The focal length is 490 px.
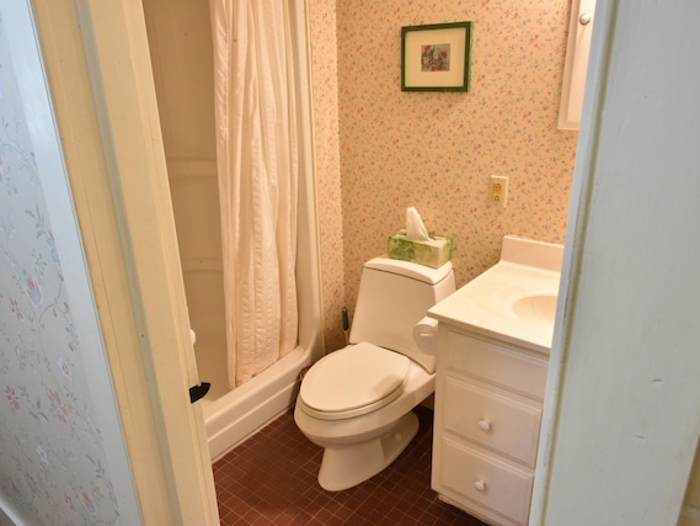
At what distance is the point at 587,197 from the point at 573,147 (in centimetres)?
135

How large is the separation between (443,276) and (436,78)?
747mm

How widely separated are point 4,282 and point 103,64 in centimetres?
63

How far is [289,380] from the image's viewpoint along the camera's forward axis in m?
2.28

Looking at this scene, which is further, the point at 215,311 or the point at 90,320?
the point at 215,311

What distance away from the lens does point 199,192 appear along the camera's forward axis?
7.90ft

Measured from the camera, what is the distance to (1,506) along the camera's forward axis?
1.62 metres

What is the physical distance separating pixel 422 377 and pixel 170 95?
1.69 meters

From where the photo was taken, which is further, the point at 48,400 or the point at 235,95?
the point at 235,95

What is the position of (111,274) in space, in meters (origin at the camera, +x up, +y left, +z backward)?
(-0.02, 0.36, -0.73)

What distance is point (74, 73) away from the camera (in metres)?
0.64

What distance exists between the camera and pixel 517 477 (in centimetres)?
148

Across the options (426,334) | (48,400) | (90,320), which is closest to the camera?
(90,320)

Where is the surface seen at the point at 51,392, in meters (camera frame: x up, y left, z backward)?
(-0.27, 0.63, -1.04)

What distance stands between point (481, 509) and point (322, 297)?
113 centimetres

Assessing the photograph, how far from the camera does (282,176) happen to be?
207cm

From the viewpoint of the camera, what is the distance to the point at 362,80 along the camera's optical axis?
6.69ft

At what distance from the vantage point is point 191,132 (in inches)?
92.3

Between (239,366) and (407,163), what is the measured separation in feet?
3.77

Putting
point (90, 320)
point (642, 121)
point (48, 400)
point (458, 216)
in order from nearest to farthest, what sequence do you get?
point (642, 121) → point (90, 320) → point (48, 400) → point (458, 216)

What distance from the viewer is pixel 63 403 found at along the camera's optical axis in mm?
1015

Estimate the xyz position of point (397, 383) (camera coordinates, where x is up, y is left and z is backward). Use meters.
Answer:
(-0.45, -0.18, -1.80)

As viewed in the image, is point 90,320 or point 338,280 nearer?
point 90,320
